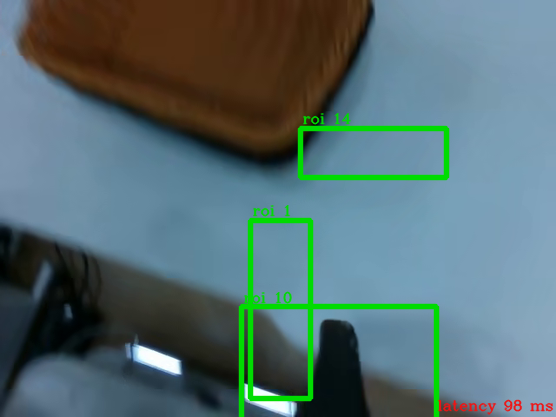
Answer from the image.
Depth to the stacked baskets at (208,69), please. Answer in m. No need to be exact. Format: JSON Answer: {"answer_m": 0.59}
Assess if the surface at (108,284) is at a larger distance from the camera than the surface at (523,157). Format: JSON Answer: {"answer": true}
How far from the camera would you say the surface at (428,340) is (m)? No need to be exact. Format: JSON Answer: {"answer_m": 0.53}
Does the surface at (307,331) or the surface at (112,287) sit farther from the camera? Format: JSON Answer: {"answer": "surface at (112,287)"}
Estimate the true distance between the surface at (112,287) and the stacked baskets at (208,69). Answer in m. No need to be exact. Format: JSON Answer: {"answer_m": 1.17}
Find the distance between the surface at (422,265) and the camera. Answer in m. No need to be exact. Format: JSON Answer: {"answer_m": 0.53}
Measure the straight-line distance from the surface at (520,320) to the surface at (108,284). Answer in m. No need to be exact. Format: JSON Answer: {"answer_m": 1.33}
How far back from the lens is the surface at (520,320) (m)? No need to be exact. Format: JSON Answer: {"answer_m": 0.51}
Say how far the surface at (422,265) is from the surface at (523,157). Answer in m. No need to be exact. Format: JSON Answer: {"answer_m": 0.15}
